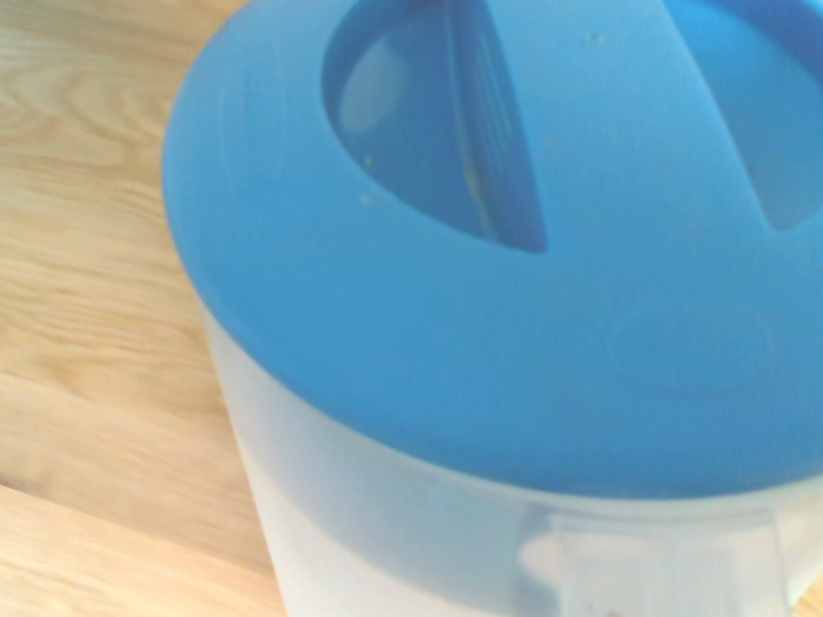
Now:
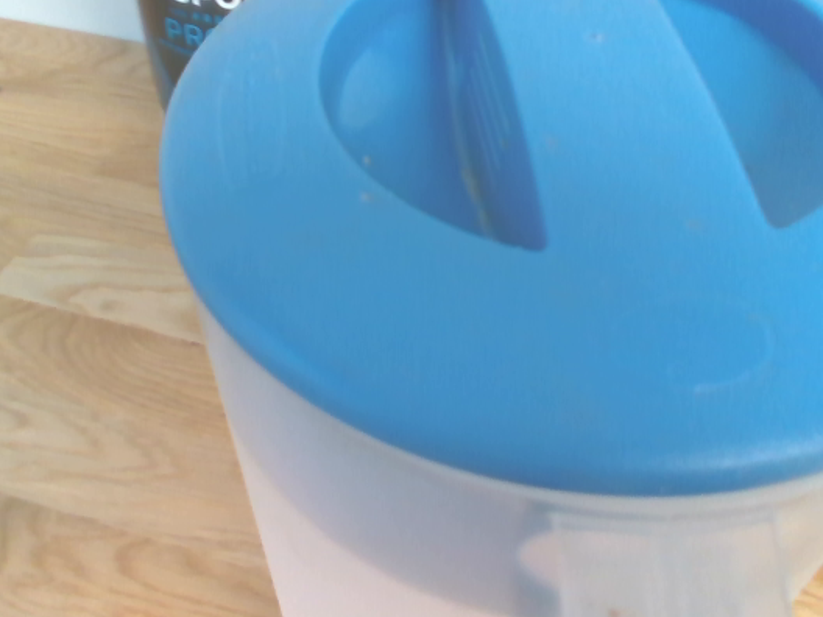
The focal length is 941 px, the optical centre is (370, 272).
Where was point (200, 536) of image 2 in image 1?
out of view
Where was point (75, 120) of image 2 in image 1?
out of view
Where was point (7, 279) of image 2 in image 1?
out of view
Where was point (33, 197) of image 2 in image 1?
out of view
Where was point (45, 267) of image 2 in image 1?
out of view
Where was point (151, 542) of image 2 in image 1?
out of view
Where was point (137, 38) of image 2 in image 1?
out of view
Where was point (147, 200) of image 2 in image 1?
out of view
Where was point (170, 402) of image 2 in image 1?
out of view
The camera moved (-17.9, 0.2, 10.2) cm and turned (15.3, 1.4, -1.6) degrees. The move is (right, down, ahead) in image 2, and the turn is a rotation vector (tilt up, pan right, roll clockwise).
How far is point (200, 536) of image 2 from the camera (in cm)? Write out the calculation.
Match in image 1: out of view, so can't triangulate
Depth by eye ≈ 39.2 cm
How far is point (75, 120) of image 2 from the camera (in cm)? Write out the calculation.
Match in image 1: out of view, so can't triangulate
Depth by eye ≈ 60.7 cm
